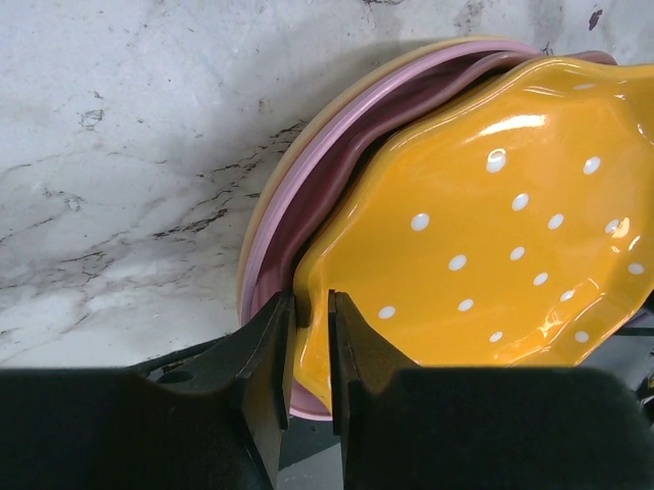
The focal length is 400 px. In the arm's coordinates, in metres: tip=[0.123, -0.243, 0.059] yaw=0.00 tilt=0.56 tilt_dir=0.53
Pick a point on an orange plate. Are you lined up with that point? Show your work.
Orange plate: pixel (511, 235)
Where the gripper would land: (312, 300)
Error right in the image ≈ 0.094 m
Error up in the image ≈ 0.005 m
Image right, in the arm's axes = (cos(yaw), sin(yaw)) = (cos(0.00), sin(0.00)) = (1.000, 0.000)
Image up, in the arm's axes = (-sin(yaw), cos(yaw)) = (0.000, 1.000)
Move = error right × image right + error up × image up = 0.094 × (1.000, 0.000) + 0.005 × (0.000, 1.000) = (0.094, 0.005) m
New position = tip + move = (0.123, -0.243) + (0.094, 0.005) = (0.217, -0.238) m
Distance to move = √(0.094² + 0.005²) = 0.094 m
Lined up (within 0.02 m)? 0.094 ≥ 0.02, so no
